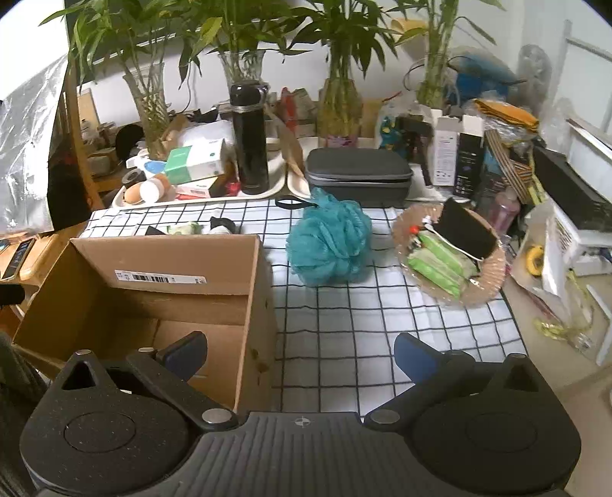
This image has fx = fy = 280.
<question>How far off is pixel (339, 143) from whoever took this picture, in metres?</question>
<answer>Approx. 0.650 metres.</answer>
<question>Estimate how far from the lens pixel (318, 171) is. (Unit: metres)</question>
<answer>Approx. 0.515 metres.</answer>
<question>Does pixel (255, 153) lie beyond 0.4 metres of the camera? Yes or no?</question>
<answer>Yes.</answer>
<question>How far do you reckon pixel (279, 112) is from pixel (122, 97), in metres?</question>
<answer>Approx. 0.813 metres.</answer>
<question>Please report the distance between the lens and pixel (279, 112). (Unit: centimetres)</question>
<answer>Approx. 90.4 centimetres.</answer>
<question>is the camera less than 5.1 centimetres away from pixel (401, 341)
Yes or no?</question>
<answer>No.</answer>
